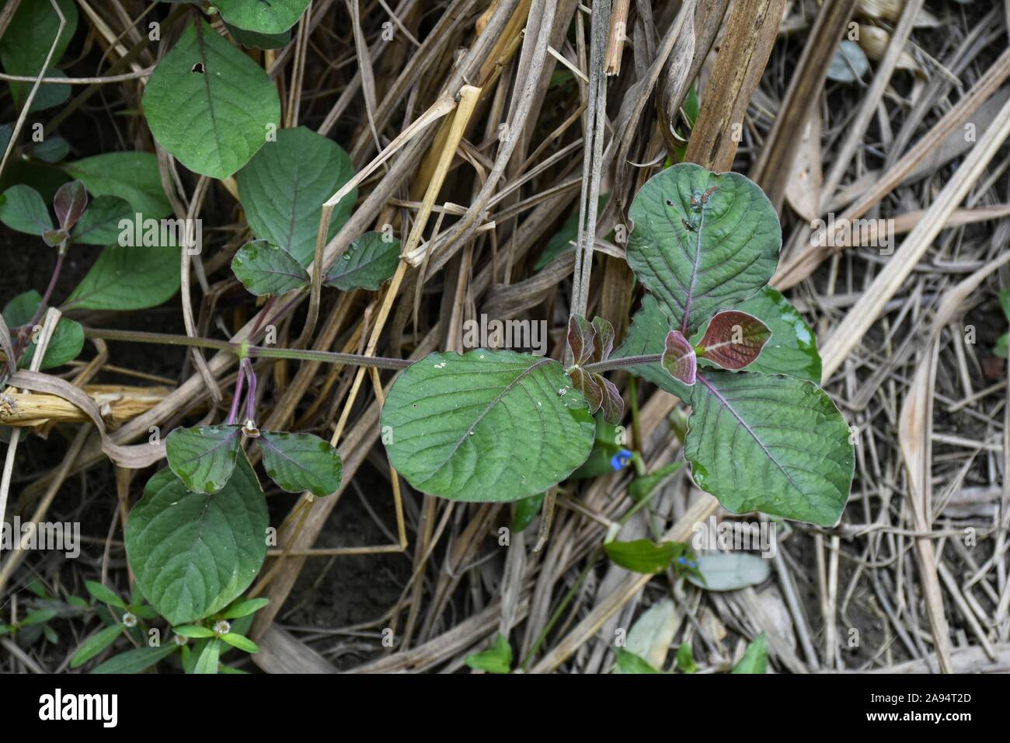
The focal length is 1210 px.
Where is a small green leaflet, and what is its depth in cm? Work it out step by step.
Pixel: (485, 426)
Endpoints: (382, 423), (594, 427)
Apparent size = sqrt((594 - 382)^2 + (427 - 423)^2) = 212 px
Physical size: about 5.7 cm
Depth = focal length * physical size / apparent size = 1210 * 5.7 / 212 = 32.5 cm
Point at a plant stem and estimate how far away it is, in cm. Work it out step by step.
Pixel: (251, 349)
Endpoints: (84, 333), (408, 364)
Apparent size = sqrt((408 - 84)^2 + (364 - 333)^2) = 325 px
Physical size: about 10.0 cm
Depth = focal length * physical size / apparent size = 1210 * 10.0 / 325 = 37.2 cm
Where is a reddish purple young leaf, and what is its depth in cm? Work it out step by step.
Pixel: (733, 340)
Endpoints: (701, 350), (767, 328)
Apparent size = sqrt((767 - 701)^2 + (350 - 328)^2) = 70 px
Physical size: about 1.9 cm
Depth = focal length * physical size / apparent size = 1210 * 1.9 / 70 = 32.8 cm
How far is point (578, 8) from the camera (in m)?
0.386
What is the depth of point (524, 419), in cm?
32.8
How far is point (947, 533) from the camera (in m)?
0.465
